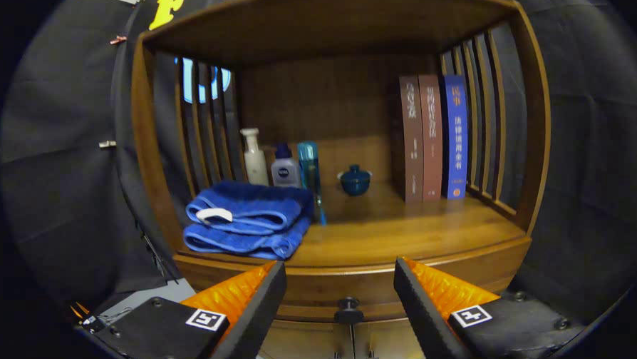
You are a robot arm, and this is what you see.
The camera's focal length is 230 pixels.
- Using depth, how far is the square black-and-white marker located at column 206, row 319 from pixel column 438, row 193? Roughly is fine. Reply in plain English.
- Measured in 3D, the distance from the square black-and-white marker located at column 206, row 319 to pixel column 438, row 193 is 44 centimetres.
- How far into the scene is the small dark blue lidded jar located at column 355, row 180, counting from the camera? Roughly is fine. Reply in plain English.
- The depth of the small dark blue lidded jar located at column 355, row 180 is 47 centimetres.
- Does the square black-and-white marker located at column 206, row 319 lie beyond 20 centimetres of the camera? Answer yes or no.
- No.
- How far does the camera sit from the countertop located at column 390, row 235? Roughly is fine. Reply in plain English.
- The countertop located at column 390, row 235 has a depth from the camera of 32 centimetres.
